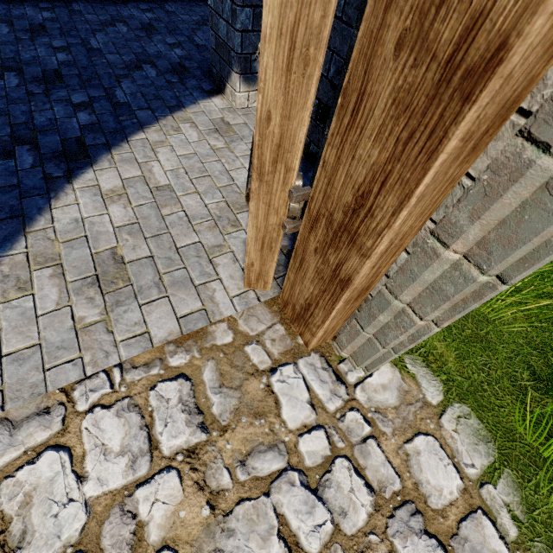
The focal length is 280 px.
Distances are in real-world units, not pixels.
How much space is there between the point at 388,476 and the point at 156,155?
124 inches

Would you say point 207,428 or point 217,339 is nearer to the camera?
point 207,428

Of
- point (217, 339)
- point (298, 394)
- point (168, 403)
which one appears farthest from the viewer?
point (217, 339)

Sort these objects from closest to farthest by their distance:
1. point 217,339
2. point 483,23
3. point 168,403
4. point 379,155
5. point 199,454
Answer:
point 483,23, point 379,155, point 199,454, point 168,403, point 217,339

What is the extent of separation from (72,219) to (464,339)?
3.11 m

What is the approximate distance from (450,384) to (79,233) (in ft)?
9.38

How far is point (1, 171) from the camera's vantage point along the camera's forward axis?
233 cm

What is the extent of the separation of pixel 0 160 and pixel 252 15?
2699 millimetres

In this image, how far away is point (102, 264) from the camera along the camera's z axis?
6.48 ft

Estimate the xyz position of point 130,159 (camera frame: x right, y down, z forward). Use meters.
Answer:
(-1.39, -1.11, 2.63)

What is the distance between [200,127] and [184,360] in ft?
8.52

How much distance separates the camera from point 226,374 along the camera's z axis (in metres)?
1.70

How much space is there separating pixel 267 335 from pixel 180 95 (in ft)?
10.7

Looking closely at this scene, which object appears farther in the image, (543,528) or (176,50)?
(176,50)

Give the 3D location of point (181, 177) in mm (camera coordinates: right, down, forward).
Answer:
(-888, -928, 2594)

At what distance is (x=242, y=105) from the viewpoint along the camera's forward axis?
3.40 m

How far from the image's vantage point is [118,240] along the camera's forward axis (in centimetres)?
211

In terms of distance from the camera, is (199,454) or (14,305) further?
(14,305)

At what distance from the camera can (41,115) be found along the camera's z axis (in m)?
2.82

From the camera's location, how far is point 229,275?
2072mm

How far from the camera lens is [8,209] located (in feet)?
6.97

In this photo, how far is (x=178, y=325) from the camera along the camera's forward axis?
181 centimetres

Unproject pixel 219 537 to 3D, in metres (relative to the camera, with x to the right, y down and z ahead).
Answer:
(-0.27, 1.22, 1.29)
